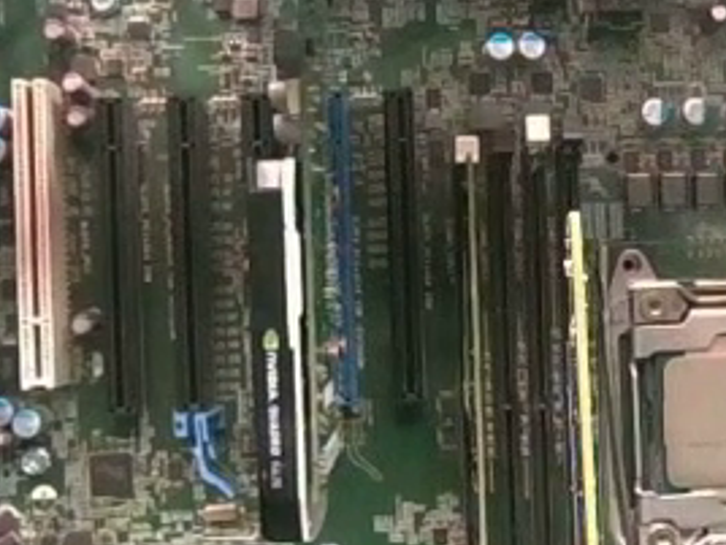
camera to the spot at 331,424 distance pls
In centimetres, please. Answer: 27.6 cm
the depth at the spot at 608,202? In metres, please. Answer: 0.316 m
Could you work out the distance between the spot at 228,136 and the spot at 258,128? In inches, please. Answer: 0.5 in
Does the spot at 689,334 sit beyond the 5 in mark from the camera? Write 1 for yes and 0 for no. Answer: 1
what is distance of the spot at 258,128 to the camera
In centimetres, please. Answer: 31.4 cm
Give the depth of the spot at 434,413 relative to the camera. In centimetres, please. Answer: 31.9 cm
